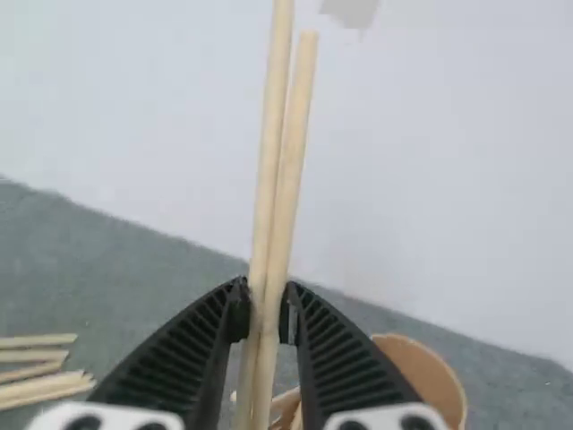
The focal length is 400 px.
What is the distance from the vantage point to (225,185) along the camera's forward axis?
0.545 metres

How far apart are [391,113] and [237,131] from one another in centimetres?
18.8

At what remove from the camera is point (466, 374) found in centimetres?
51.6

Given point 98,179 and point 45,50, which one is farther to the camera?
point 98,179

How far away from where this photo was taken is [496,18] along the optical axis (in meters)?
0.410

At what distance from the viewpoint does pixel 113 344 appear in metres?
0.411

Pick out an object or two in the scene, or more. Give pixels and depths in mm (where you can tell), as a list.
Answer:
- paper cup [430, 375]
- pale wall [466, 178]: 497 mm

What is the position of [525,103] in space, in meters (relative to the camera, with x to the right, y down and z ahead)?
(0.252, -0.123, 0.445)

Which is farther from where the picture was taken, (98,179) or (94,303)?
(98,179)

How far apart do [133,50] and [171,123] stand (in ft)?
0.298

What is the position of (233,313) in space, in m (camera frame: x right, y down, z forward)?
(-0.018, 0.027, 0.114)

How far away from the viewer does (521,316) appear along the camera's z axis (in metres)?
0.595

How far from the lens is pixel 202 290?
0.500m

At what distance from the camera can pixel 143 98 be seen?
0.503 meters

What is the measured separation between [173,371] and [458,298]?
0.580 meters

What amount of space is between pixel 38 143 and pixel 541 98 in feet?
2.048

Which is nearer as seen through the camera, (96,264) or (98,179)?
(96,264)

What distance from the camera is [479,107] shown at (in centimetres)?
45.3
